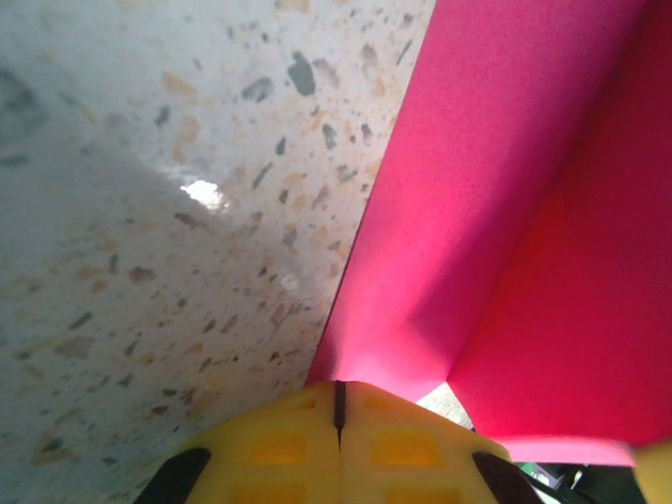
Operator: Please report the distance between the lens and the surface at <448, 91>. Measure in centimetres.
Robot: 6.7 centimetres
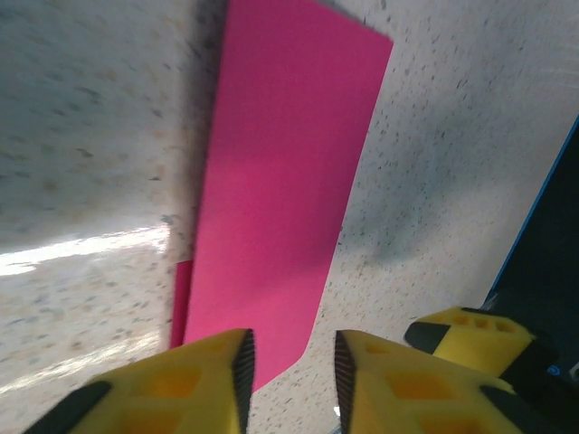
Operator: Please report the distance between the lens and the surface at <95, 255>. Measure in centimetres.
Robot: 10.9 centimetres
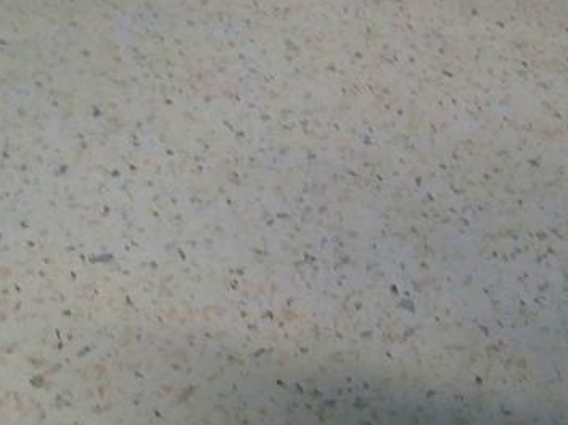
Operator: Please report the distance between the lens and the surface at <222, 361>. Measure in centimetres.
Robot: 18.8 centimetres
